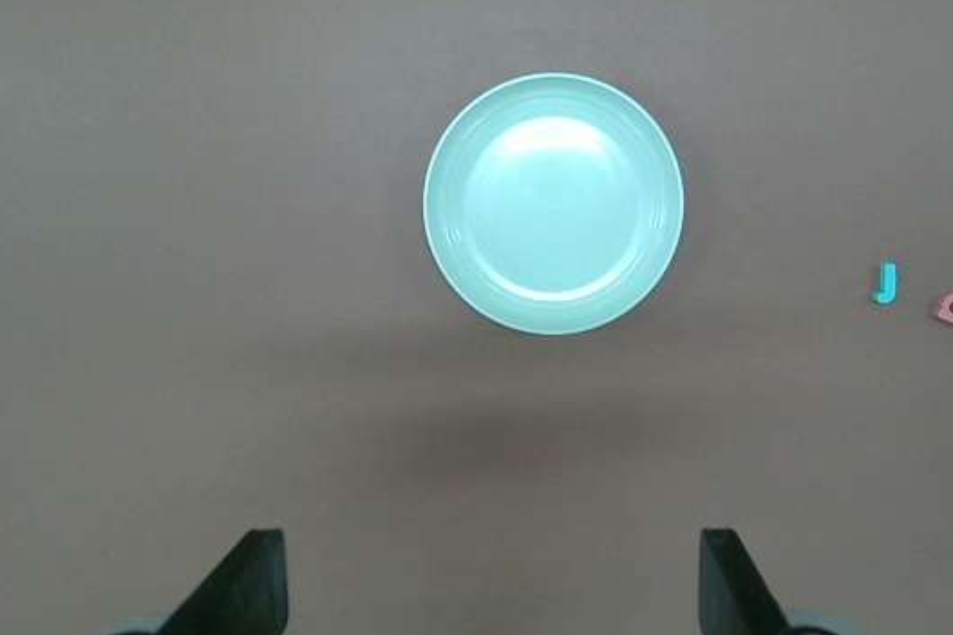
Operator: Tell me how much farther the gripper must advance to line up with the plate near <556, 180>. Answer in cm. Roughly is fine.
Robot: roughly 40 cm
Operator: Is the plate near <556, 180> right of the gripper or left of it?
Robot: right
